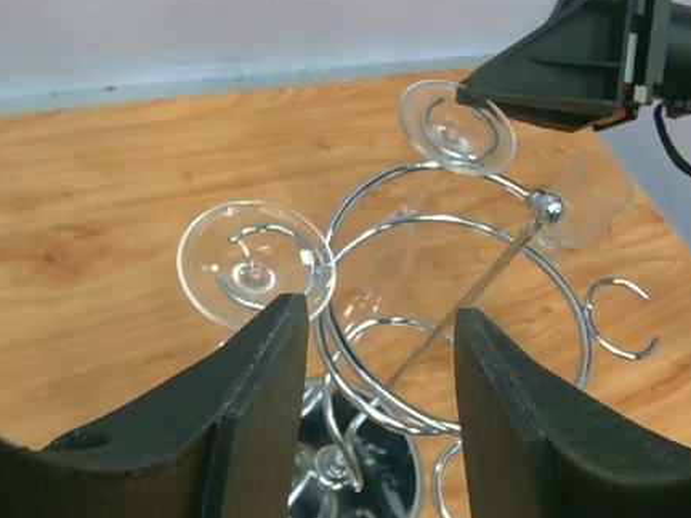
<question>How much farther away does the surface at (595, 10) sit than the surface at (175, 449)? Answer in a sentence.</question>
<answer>The difference in camera distance, the surface at (595, 10) minus the surface at (175, 449), is 29.0 centimeters.</answer>
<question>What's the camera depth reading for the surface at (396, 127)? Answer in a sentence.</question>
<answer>The distance from the camera to the surface at (396, 127) is 76.3 centimeters.</answer>
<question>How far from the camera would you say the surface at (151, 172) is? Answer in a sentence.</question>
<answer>From the lens, the surface at (151, 172) is about 62.0 centimeters away.</answer>
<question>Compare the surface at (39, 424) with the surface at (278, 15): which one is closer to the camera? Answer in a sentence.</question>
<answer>Of the surface at (39, 424) and the surface at (278, 15), the shallower in depth is the surface at (39, 424).</answer>
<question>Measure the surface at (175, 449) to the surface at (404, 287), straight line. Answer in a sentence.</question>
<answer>The surface at (175, 449) and the surface at (404, 287) are 57.3 centimeters apart.</answer>
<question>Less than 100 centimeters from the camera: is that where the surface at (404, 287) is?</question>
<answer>yes</answer>
